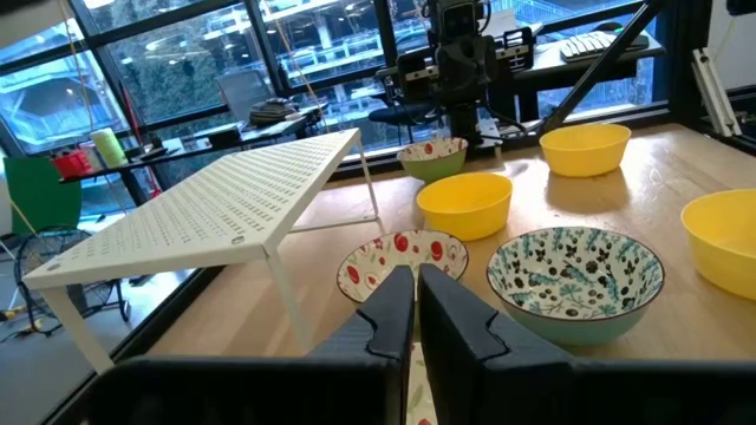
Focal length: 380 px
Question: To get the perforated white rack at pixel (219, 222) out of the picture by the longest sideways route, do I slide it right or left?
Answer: right

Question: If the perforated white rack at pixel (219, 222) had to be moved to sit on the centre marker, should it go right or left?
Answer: right

